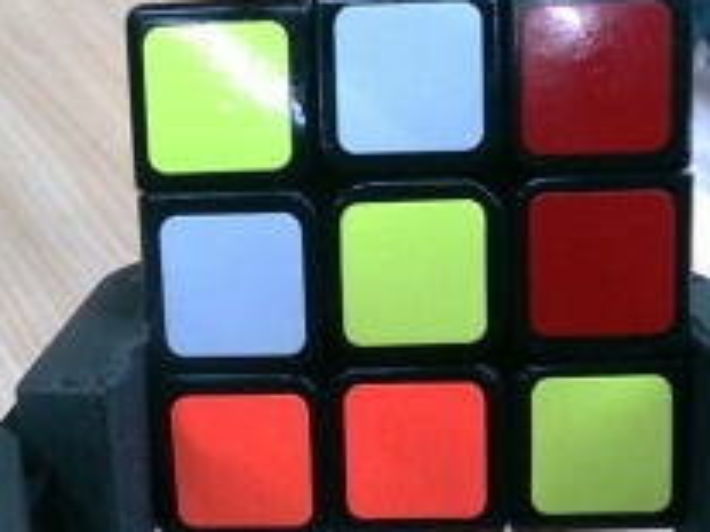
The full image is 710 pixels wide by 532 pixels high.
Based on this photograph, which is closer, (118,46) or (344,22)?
(344,22)

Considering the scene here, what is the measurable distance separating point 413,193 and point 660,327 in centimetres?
2.9

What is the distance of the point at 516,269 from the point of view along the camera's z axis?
3.02 inches

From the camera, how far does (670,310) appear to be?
78mm

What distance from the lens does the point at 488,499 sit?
80mm

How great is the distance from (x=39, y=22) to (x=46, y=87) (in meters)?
0.070

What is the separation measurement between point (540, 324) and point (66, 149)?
10.50 inches

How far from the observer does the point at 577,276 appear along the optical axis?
0.077 meters

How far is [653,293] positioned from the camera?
0.254 feet

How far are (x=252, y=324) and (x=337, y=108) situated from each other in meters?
0.024

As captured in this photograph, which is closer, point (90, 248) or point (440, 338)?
point (440, 338)

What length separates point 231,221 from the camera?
77 mm

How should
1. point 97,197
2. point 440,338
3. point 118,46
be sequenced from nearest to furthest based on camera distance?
1. point 440,338
2. point 97,197
3. point 118,46

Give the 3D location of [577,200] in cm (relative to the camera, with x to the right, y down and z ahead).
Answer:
(2.2, -0.7, 7.5)

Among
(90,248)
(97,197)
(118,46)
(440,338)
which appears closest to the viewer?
(440,338)

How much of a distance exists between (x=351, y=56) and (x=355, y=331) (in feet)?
0.092

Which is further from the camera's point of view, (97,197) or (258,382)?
(97,197)

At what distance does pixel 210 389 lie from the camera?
0.080m

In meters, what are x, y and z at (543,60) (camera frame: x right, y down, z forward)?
(0.019, -0.020, 0.074)

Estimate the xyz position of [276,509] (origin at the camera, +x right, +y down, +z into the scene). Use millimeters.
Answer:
(-9, 26, 80)

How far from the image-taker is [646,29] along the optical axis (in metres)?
0.073

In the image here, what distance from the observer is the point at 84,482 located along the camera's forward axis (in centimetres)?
6.7

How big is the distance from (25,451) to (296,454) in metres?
0.027
